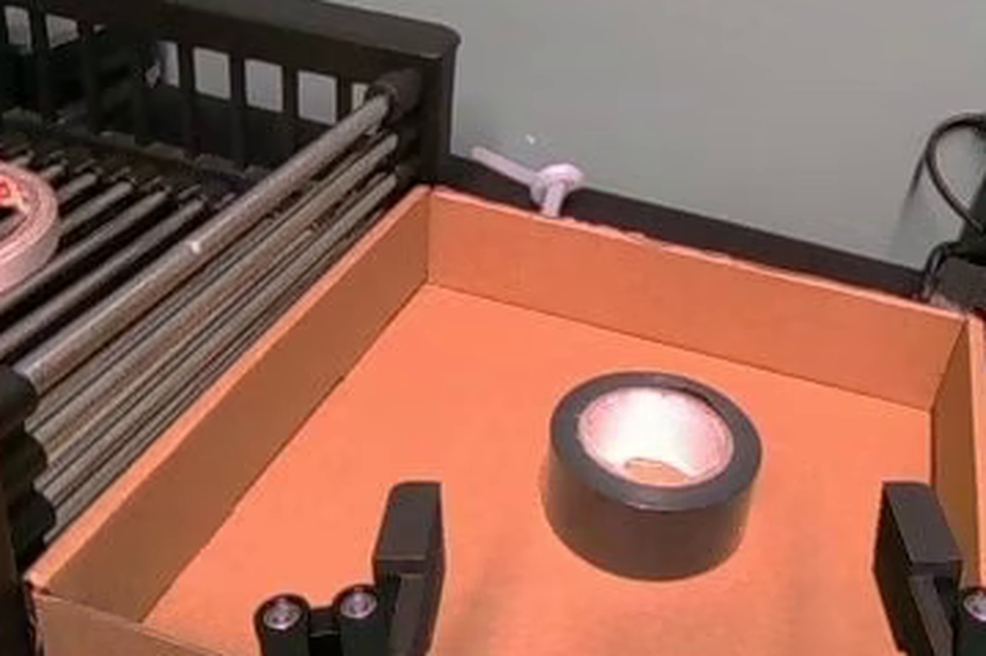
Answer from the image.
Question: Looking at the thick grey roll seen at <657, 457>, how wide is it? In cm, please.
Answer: I'd put it at 6 centimeters.

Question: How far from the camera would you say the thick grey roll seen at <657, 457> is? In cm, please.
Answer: 33 centimeters from the camera.

